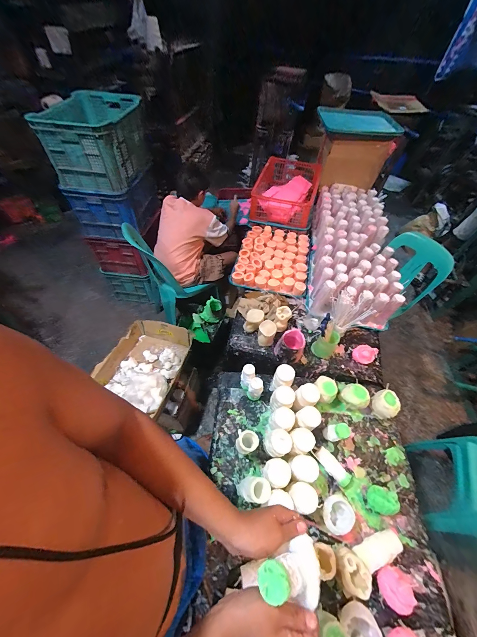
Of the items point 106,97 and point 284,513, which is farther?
point 106,97

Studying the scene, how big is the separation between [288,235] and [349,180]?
2.419 ft

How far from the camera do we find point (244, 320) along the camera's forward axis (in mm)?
985

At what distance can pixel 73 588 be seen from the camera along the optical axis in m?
0.23

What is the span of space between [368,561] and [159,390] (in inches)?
34.22

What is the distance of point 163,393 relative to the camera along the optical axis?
1.10 meters

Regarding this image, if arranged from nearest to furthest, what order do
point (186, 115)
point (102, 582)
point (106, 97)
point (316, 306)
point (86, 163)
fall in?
point (102, 582)
point (316, 306)
point (86, 163)
point (106, 97)
point (186, 115)

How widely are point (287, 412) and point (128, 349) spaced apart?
89.3cm

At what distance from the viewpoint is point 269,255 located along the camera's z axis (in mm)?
1163

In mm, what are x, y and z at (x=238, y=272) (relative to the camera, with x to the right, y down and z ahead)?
(-2, -200, 1086)

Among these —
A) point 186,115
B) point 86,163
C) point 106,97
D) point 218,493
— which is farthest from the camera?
point 186,115

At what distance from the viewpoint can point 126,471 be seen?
0.38 meters

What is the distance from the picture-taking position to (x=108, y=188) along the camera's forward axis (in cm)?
119.7

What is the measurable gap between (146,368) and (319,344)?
32.47 inches

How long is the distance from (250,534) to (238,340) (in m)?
0.62

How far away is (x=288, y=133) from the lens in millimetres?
2227

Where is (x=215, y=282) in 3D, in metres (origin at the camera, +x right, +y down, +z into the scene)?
(-0.139, -0.221, 1.523)

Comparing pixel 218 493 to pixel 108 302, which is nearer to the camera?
pixel 218 493

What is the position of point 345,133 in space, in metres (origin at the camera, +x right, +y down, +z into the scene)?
(0.605, -1.046, 1.409)

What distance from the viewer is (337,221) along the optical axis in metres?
1.22

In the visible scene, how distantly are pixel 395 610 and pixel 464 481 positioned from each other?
741 mm

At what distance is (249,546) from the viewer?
1.182 ft

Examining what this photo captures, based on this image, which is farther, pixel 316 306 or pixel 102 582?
pixel 316 306
